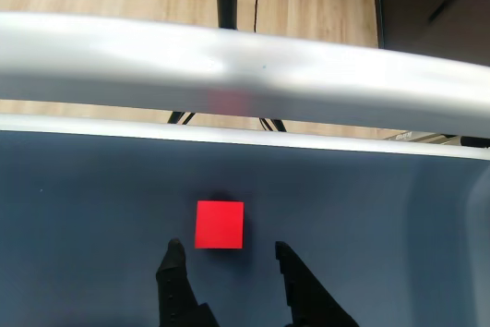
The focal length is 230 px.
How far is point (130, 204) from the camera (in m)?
0.17
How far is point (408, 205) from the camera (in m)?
0.20
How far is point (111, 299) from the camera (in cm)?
16.4
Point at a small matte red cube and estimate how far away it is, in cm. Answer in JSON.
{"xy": [221, 219], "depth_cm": 15.1}
